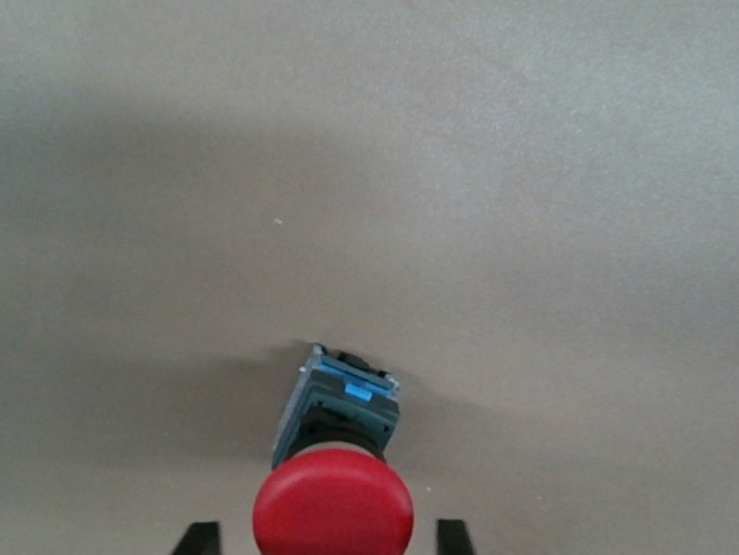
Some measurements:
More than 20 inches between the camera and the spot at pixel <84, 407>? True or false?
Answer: False
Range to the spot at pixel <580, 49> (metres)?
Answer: 0.198 metres
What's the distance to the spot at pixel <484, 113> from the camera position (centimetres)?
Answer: 20.1 centimetres
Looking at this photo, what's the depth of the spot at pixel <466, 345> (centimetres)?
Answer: 21.9 centimetres
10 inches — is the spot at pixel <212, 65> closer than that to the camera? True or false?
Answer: True
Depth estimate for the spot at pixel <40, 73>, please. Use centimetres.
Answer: 19.2 centimetres
